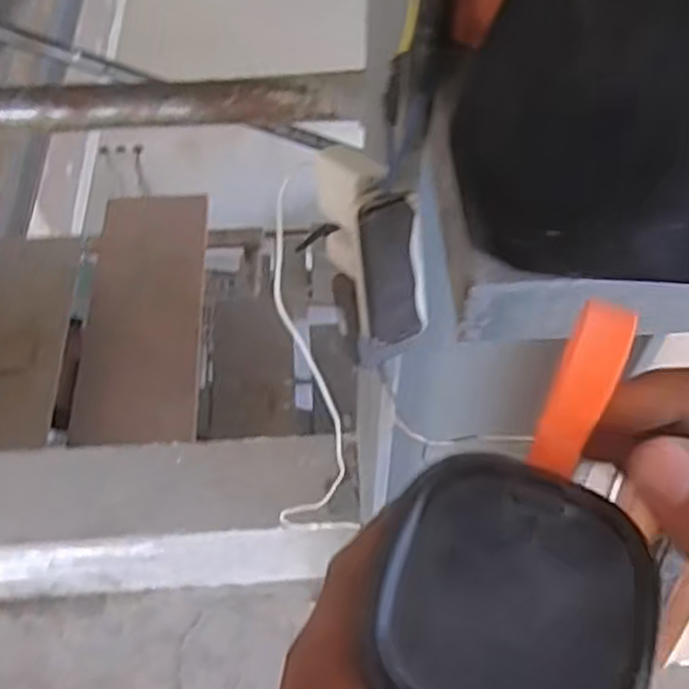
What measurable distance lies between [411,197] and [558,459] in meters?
0.28

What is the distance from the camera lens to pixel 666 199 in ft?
0.93

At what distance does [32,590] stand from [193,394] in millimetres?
745

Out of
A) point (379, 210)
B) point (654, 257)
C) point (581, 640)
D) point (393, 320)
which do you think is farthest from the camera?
point (393, 320)

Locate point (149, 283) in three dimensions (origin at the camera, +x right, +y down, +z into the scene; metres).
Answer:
(-0.534, -0.170, 2.136)

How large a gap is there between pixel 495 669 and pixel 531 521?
37 millimetres

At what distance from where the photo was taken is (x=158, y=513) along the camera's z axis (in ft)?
4.48

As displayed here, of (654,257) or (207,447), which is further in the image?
(207,447)

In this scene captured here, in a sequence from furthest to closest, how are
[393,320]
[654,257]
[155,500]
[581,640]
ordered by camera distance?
[155,500] > [393,320] > [654,257] > [581,640]

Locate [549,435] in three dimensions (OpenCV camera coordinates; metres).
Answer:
(0.058, 0.025, 0.224)

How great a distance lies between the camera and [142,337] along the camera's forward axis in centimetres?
213.1

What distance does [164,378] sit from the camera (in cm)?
214.0

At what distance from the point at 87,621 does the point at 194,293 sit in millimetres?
986

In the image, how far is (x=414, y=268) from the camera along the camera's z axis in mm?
509

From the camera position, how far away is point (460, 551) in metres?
0.21

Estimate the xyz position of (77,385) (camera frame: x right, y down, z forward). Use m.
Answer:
(-0.693, 0.101, 2.066)

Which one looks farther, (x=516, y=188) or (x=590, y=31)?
(x=516, y=188)

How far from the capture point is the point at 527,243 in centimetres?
34.3

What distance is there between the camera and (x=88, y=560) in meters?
1.36

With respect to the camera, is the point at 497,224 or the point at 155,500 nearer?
the point at 497,224

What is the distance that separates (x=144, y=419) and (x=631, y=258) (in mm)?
1918

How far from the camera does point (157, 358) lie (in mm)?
2138

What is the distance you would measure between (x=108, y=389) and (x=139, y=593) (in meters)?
0.73
